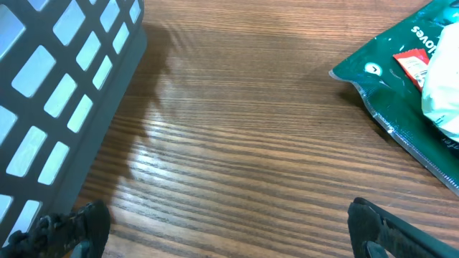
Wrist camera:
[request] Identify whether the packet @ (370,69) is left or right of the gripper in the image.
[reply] right
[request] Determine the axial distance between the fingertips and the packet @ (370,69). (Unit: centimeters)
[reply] 13.8 centimeters
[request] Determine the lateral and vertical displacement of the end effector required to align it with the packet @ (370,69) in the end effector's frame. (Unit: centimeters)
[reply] right 12.5 centimeters; up 3.0 centimeters
